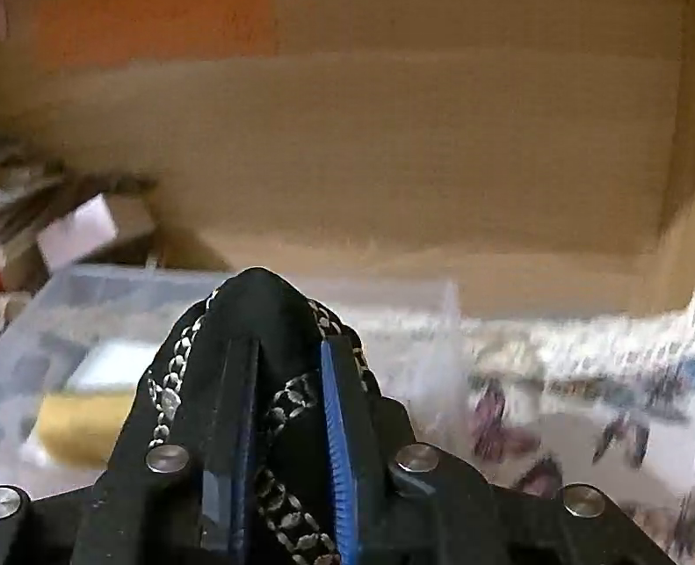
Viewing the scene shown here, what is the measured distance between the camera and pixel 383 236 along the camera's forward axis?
0.436m

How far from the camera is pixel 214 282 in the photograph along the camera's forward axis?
31.7 cm

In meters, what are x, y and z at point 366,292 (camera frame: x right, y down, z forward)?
(0.012, 0.006, 0.325)

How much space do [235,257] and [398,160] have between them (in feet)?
0.529

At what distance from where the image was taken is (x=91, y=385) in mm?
299

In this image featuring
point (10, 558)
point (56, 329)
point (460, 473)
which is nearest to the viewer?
point (10, 558)

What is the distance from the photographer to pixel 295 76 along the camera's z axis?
14.75 inches

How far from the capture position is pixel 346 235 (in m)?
0.438

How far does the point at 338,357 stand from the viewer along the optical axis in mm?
111

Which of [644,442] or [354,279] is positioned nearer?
[644,442]

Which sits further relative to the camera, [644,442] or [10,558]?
[644,442]

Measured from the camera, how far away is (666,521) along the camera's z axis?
0.234 meters

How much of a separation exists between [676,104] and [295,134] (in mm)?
306

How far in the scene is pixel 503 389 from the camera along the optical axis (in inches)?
12.90

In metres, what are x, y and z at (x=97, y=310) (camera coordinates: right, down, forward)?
(-0.174, 0.023, 0.351)

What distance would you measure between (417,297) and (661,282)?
239mm

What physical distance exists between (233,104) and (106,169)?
0.130m

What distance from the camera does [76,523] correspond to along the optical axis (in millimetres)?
70

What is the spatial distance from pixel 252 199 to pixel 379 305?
15.9 cm

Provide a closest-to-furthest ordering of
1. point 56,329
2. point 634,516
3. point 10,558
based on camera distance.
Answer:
point 10,558
point 634,516
point 56,329

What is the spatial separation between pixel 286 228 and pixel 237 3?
0.183 m

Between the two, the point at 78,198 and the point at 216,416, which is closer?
the point at 216,416

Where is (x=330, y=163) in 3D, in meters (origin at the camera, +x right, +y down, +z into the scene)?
(-0.012, -0.091, 0.409)
